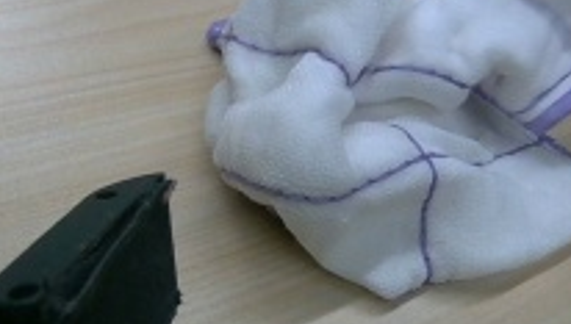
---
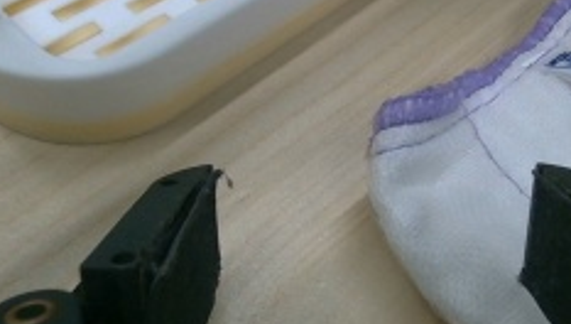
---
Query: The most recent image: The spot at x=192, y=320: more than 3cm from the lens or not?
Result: yep
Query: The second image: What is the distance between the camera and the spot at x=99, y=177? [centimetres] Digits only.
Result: 13.1
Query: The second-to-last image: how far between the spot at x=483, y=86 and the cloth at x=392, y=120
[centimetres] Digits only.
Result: 3.6
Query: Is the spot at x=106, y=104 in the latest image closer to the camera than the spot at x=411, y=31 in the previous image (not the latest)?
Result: yep
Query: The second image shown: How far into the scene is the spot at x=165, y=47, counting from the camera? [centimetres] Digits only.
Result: 12.2
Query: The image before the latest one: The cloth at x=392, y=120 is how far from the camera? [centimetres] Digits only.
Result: 16.7
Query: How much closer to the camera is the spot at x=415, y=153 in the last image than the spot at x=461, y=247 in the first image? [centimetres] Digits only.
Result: 4.3
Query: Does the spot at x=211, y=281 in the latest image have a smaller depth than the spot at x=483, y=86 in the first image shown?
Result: yep
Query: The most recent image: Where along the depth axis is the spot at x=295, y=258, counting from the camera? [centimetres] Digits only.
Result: 12.3
